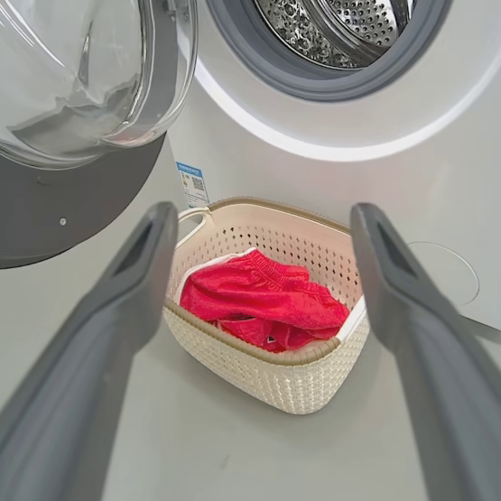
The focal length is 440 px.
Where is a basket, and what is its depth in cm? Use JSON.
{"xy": [292, 380], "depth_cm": 46.8}
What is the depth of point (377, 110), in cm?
51.3
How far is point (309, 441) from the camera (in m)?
0.503
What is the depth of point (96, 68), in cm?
37.8
